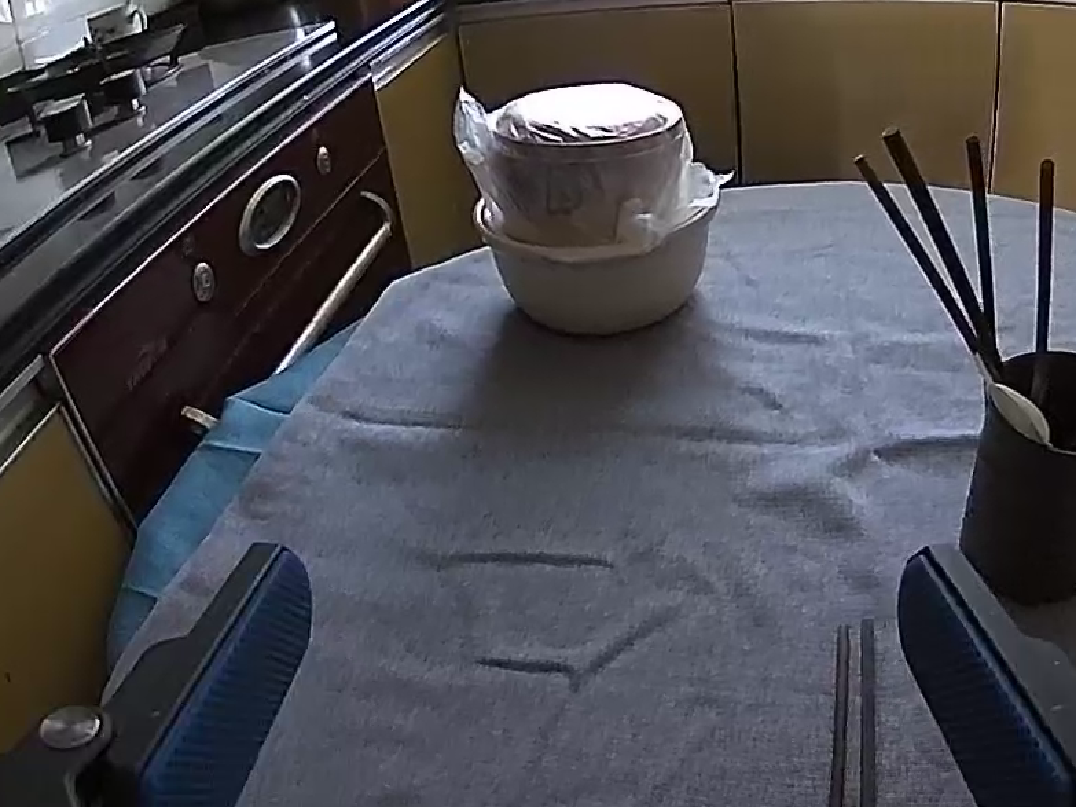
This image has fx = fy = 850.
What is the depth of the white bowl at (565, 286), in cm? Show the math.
Actual span ≈ 14.9 cm
Edge pixels: (497, 268), (703, 267)
Span in the image = √((703 - 497)² + (268 - 267)²) = 206 px
Depth = focal length · actual span / span in the image = 850 · 14.9 / 206 = 61.5 cm
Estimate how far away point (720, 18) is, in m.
1.20
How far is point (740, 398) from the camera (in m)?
0.54
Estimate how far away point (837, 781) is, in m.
0.30
